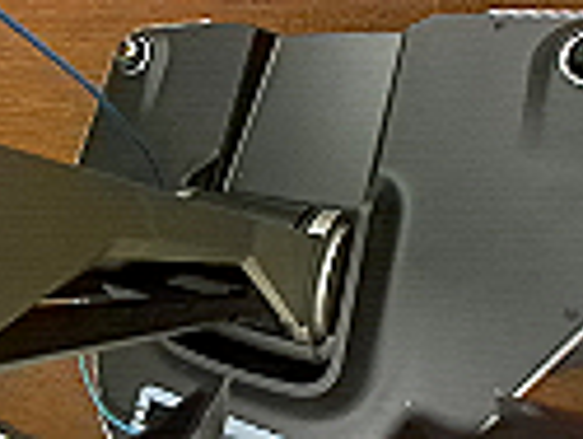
Which one is less deep in the scene, the point at x=128, y=310 or the point at x=212, y=156?
Answer: The point at x=128, y=310.
closer to camera: the point at x=356, y=399 or the point at x=216, y=72?
Answer: The point at x=356, y=399.
Looking at this photo, what's the depth of the point at x=426, y=324?
Answer: 15.1 inches.
How far away does the point at x=11, y=156 sit from the point where this was shot?
Answer: 5.3 inches.
